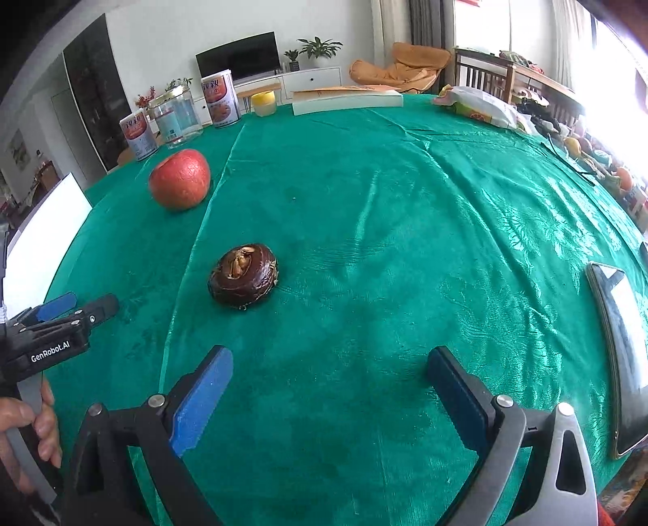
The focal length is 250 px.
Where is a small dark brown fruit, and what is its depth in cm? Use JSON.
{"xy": [246, 272], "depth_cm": 13.7}
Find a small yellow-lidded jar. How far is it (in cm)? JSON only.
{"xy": [264, 103], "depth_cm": 39.0}
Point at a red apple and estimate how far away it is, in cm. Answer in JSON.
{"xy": [178, 183], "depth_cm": 19.2}
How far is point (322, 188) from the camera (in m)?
0.214
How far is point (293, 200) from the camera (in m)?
0.206
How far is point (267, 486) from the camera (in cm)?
8.4
